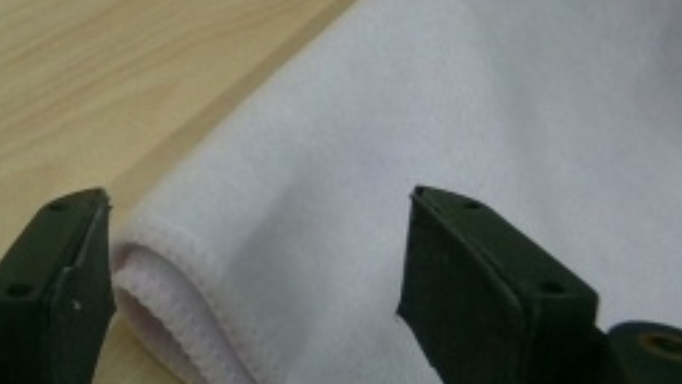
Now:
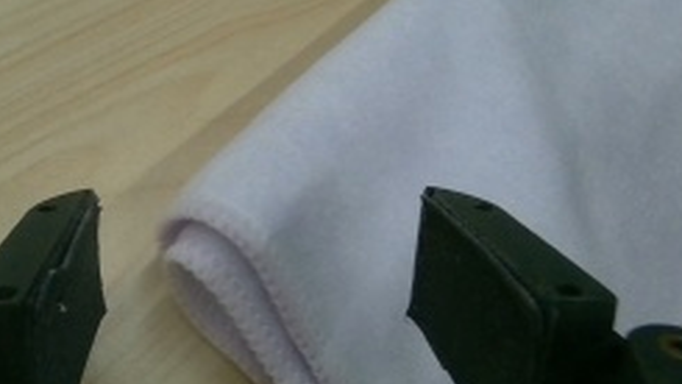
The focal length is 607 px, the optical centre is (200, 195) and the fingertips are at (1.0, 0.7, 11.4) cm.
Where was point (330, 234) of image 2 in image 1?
[283, 253]
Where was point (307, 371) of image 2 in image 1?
out of view
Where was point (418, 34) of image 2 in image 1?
[381, 39]
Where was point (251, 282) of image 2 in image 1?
[199, 306]
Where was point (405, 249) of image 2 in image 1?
[365, 262]
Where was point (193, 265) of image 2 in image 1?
[138, 291]
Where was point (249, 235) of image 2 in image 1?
[192, 259]
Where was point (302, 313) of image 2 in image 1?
[251, 336]
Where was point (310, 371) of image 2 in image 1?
out of view
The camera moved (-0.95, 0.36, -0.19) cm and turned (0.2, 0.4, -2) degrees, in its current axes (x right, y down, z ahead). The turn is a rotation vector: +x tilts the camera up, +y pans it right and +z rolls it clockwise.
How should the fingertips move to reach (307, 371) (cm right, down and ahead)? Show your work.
Match in image 1: out of view, so can't triangulate
Depth ≈ 10.8 cm
Right of the camera = (x - centre x) * depth / focal length = (307 - 200) * 10.8 / 607 = 1.9 cm
Down from the camera = (y - centre y) * depth / focal length = (371 - 195) * 10.8 / 607 = 3.1 cm
From the fingertips = (right, down, depth) - fingertips = (1.9, 3.1, 10.8) - (1.0, 0.7, 11.4) = (0.9, 2.4, -0.6) cm
Would the fingertips close on that exact spot? no
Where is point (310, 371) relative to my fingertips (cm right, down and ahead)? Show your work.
Match in image 1: out of view, so can't triangulate
Depth ≈ 10.8 cm
Right of the camera = (x - centre x) * depth / focal length = (310 - 200) * 10.8 / 607 = 2.0 cm
Down from the camera = (y - centre y) * depth / focal length = (371 - 195) * 10.8 / 607 = 3.1 cm
From the fingertips = (right, down, depth) - fingertips = (2.0, 3.1, 10.8) - (1.0, 0.7, 11.4) = (1.0, 2.4, -0.6) cm
Would the fingertips close on that exact spot? no
